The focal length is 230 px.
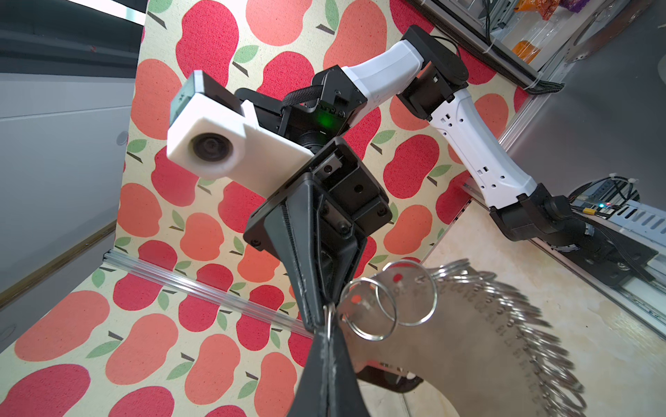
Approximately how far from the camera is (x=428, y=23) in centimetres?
56.2

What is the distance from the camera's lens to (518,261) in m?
0.49

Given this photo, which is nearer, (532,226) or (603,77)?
(532,226)

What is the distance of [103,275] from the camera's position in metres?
0.76

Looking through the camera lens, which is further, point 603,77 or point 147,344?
point 147,344

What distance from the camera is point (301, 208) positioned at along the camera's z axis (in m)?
0.15

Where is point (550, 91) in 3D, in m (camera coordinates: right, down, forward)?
(0.543, -0.256, 0.566)

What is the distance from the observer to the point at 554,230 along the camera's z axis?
1.182ft

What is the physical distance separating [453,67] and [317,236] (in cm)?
38.7

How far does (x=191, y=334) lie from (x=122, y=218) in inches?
16.35

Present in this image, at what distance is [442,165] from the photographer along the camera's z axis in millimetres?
697

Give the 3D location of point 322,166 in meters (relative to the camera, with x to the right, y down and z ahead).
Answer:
(-0.004, -0.024, 0.163)

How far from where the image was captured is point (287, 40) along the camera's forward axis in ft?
1.87

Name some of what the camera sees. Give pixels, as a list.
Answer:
- grey plate (450, 347)

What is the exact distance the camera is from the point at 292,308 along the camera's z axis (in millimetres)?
917

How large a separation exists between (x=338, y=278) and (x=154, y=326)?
85.2 cm

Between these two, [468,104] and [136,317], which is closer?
[468,104]

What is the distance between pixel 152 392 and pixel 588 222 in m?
1.03
